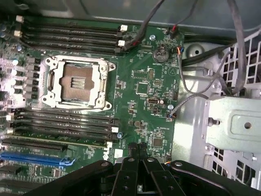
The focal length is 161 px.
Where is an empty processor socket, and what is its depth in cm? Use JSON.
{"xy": [77, 83], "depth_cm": 23.1}
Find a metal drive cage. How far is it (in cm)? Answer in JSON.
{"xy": [232, 123], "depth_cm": 14.5}
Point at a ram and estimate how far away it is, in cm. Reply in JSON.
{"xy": [61, 137], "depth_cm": 22.8}
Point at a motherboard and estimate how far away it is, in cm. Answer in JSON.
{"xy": [142, 89], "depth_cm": 22.9}
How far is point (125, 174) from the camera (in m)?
0.086
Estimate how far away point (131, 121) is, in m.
0.229
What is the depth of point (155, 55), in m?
0.222
